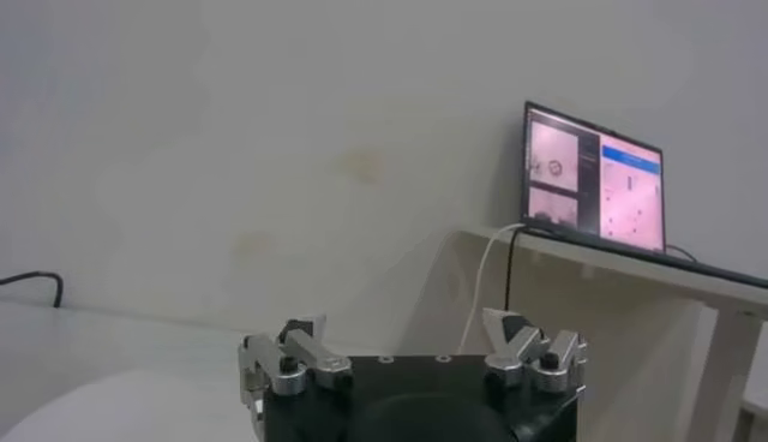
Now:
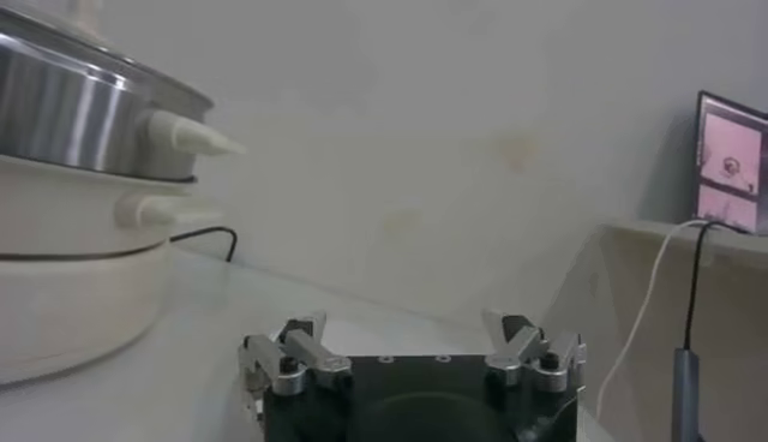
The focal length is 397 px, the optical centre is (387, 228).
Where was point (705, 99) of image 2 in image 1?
[530, 108]
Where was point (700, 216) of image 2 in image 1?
[529, 216]
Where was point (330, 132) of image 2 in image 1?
[164, 159]
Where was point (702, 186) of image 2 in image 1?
[531, 188]
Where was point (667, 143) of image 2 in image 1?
[505, 149]
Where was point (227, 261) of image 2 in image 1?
[55, 306]
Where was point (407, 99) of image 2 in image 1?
[246, 120]
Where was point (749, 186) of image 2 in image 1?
[570, 185]
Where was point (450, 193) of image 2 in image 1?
[301, 212]
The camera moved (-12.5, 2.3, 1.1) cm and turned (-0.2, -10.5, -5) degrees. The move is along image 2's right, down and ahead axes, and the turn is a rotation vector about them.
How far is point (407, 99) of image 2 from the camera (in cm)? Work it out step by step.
Match in image 1: (246, 120)
Lens distortion: small
With the camera's turn undone = (246, 120) rotated by (0.2, 10.5, 5) degrees = (333, 115)
Shift in x = 333 - 407 = -74 px
Pixels from centre = 333 - 387 = -54 px
Depth = (focal length * move right - pixels from centre * move ahead) / shift = (397 * (-12.5) - (-54) * 1.1) / (-74) = (-4962.5 - (-59.4)) / (-74) = -4903.1 / (-74) = 66.3 cm
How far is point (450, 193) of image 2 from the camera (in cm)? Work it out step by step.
Match in image 1: (301, 212)
Lens distortion: small
With the camera's turn undone = (301, 212) rotated by (0.2, 10.5, 5) degrees = (377, 207)
Shift in x = 377 - 450 = -73 px
Pixels from centre = 377 - 387 = -10 px
Depth = (focal length * move right - pixels from centre * move ahead) / shift = (397 * (-12.5) - (-10) * 1.1) / (-73) = (-4962.5 - (-11)) / (-73) = -4951.5 / (-73) = 67.8 cm
